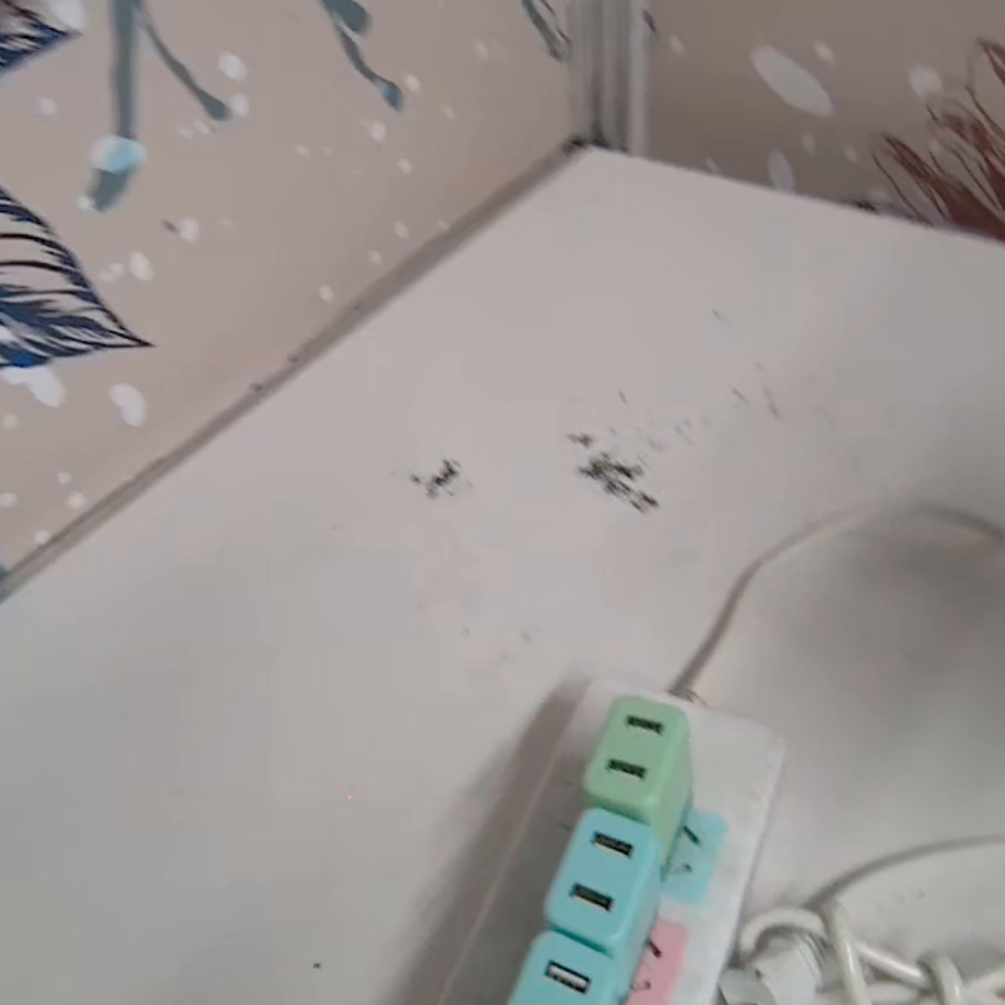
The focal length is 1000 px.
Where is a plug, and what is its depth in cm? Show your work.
Location: (639, 772)
Edges: (625, 816), (668, 705)
Size in the image = √((668 − 625)² + (816 − 705)²) = 119 px
Actual size ≈ 4.0 cm
Depth = focal length × actual size / size in the image = 1000 × 4.0 / 119 = 33.6 cm
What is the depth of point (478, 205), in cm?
76.4
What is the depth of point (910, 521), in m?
0.467
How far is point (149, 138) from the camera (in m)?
0.561
